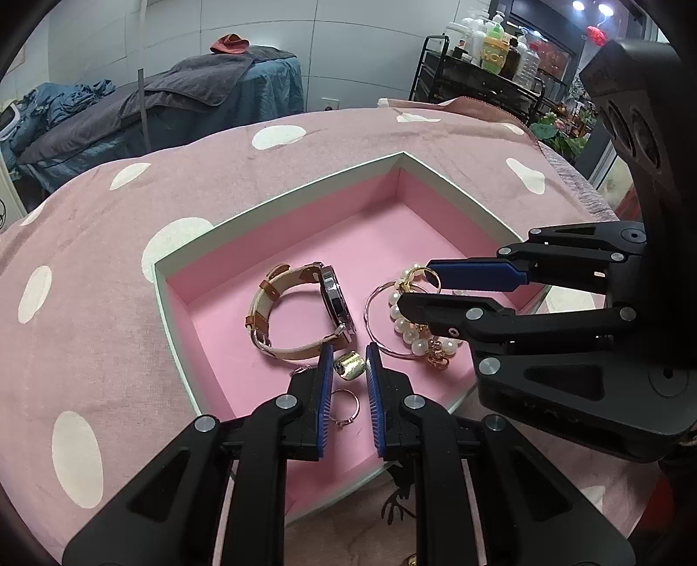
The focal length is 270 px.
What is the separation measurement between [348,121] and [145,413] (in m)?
0.384

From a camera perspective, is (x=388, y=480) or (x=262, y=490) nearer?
(x=262, y=490)

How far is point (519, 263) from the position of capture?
0.113 meters

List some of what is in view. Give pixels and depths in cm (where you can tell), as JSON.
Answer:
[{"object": "small gold ring", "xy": [348, 365]}, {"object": "thin bangle", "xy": [375, 322]}, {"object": "dotted pink blanket", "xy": [87, 225]}, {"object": "pink-lined box", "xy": [279, 208], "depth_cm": 16.2}, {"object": "thin ring", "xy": [346, 405]}]

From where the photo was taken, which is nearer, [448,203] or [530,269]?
[530,269]

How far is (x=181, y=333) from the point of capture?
11.9 centimetres

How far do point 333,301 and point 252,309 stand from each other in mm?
51

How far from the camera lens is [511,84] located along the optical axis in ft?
1.737

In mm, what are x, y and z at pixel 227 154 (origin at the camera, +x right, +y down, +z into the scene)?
(-141, -148, 265)

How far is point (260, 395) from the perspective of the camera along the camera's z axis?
0.135 meters

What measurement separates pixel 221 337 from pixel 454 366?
0.475ft

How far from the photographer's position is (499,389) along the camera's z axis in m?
0.064

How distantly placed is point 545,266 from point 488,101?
0.795 m

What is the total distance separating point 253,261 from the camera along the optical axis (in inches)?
6.95

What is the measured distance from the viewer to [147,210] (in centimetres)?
20.2

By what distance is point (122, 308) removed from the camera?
14.4cm

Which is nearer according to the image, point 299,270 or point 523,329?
point 523,329

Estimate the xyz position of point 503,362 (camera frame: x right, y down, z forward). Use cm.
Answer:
(4.8, 2.5, 7.0)
